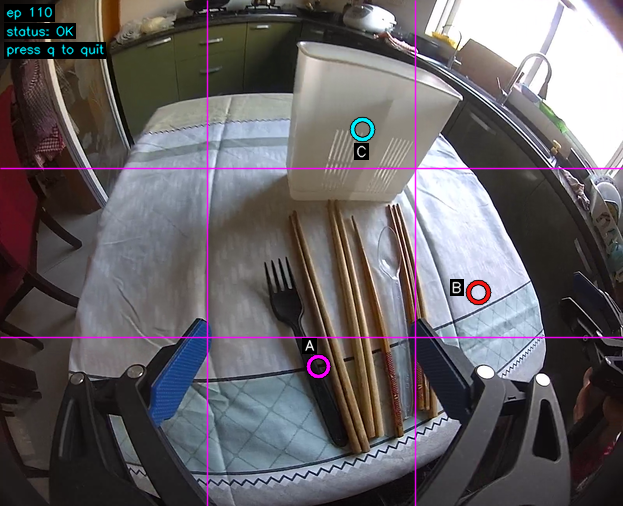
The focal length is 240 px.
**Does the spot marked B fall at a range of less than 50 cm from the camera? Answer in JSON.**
{"result": true}

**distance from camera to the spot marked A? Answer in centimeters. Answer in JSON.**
{"result_cm": 17.9}

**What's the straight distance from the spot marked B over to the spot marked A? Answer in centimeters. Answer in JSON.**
{"result_cm": 21.3}

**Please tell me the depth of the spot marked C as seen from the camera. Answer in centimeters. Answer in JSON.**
{"result_cm": 17.7}

